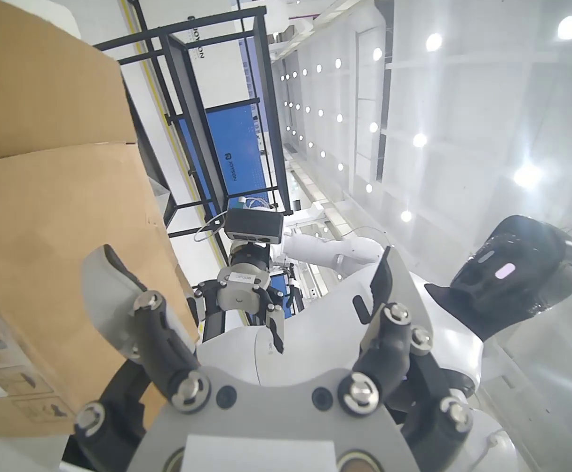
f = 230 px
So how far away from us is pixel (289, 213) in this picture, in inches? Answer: Approximately 45.1in
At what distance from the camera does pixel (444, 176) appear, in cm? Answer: Approximately 452.8cm
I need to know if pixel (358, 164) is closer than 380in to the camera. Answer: Yes
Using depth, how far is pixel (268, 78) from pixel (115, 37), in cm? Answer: Approximately 195.1cm
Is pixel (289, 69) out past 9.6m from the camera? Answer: No
